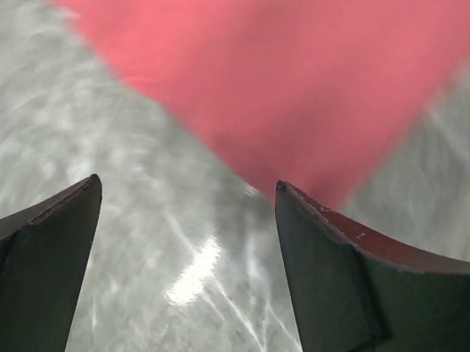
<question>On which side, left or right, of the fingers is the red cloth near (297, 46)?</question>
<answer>right</answer>
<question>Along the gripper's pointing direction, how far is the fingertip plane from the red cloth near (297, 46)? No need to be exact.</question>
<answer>around 13 centimeters</answer>
